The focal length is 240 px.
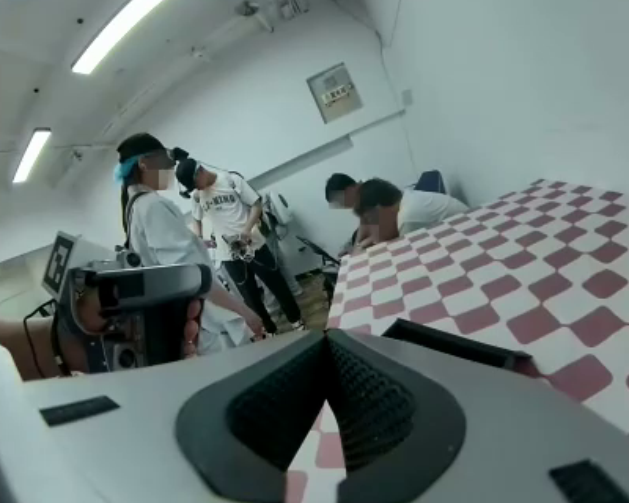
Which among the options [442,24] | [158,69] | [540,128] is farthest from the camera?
[158,69]

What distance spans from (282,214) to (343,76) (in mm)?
1714

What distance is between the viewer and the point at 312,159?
2532 mm

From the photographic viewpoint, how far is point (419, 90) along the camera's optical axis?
5.373ft

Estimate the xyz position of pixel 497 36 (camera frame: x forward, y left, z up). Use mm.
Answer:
(553, -731, 828)

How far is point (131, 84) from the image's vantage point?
203.2 cm

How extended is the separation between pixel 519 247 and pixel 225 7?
117.22 inches

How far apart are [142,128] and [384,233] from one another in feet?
11.710

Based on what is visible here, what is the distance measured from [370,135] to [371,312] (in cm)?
223.3

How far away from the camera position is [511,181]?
101.0cm

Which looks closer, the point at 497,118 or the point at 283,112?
the point at 497,118

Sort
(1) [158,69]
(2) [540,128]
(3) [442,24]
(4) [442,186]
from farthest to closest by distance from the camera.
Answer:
1. (1) [158,69]
2. (4) [442,186]
3. (3) [442,24]
4. (2) [540,128]

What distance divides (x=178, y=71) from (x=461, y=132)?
314.4cm

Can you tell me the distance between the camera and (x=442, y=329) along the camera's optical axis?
1.468ft

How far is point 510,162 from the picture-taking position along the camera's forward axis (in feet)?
3.112

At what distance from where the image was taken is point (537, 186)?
74.0 centimetres

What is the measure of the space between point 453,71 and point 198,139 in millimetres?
2836

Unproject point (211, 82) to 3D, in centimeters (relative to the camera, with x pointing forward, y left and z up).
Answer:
(232.9, 129.4, 200.6)

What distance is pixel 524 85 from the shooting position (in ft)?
1.926

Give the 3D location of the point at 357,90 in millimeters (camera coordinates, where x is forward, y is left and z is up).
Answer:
(2129, -450, 1696)

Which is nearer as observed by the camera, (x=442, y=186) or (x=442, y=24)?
(x=442, y=24)

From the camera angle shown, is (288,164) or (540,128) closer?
(540,128)

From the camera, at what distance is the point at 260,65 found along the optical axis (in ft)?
7.159
